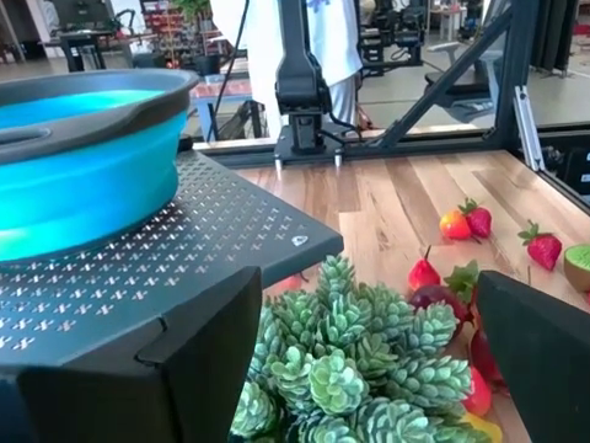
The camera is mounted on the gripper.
How much farther than point (181, 382) is point (112, 217) from the camera? [millimetres] Roughly is fine. Reply in plain English. Just about 177 mm.
Is it more than 30 mm from the camera to point (121, 378)? yes
What's the depth to point (184, 288)? [millimetres] Roughly is fine. Reply in plain English. It's about 207 mm away.
For this image, determine the depth of point (467, 155). [millimetres] Roughly is fine. Reply in plain English. Point (467, 155) sits about 722 mm away.
Point (184, 288) from point (181, 382), distance? [millimetres] Roughly is fine. Reply in plain English. Close to 149 mm.
Tell me by how much point (21, 60) is farther from the camera than point (269, 401). [millimetres] Roughly is fine. Reply in plain English. It's 4523 mm deeper.
Can you estimate how far point (121, 378) is from point (112, 217)? [millimetres] Roughly is fine. Reply in plain English. Somewhere around 208 mm.
Please compute the straight-line distance between point (269, 401) and point (467, 155). [millimetres] Roughly is fine. Reply in plain English. About 685 mm, straight-line.
